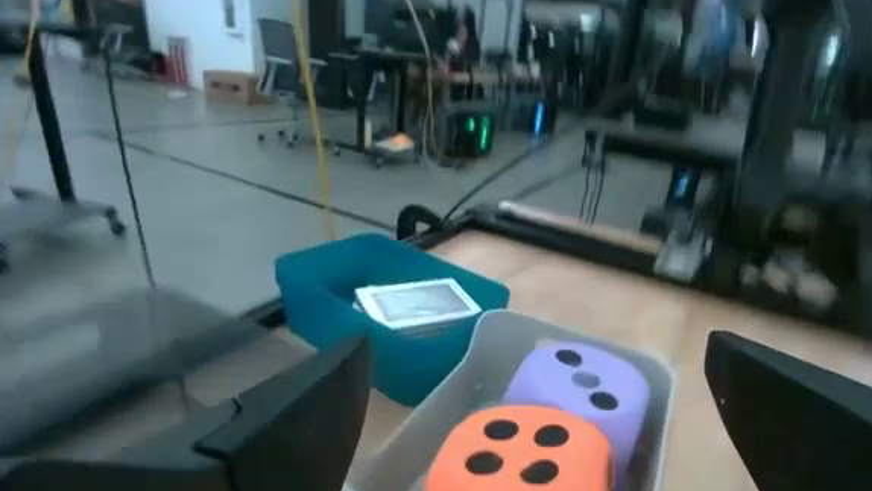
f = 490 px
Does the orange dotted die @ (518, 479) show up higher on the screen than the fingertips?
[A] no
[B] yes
A
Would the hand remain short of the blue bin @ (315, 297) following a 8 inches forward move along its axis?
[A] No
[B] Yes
B
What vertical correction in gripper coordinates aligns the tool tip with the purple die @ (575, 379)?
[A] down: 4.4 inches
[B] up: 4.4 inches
A
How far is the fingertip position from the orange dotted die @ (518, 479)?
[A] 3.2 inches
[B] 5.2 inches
B
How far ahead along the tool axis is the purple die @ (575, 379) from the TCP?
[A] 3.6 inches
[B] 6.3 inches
B
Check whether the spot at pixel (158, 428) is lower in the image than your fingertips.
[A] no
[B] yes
B
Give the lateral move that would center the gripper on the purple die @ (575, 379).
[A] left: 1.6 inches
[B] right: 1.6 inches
B
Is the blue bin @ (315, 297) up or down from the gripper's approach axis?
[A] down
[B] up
A
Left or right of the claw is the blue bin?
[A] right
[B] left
B
